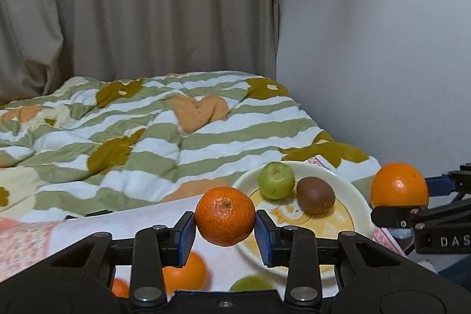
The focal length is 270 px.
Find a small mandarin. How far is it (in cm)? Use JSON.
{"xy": [225, 216], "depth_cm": 13.7}
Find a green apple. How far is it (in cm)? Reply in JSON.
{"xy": [276, 182], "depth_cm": 35.6}
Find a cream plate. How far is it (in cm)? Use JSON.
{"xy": [357, 205], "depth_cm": 34.4}
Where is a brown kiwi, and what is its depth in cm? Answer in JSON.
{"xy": [315, 196], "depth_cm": 34.1}
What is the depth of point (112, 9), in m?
1.071
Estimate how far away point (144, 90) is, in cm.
107.1
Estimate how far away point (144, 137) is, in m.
0.753
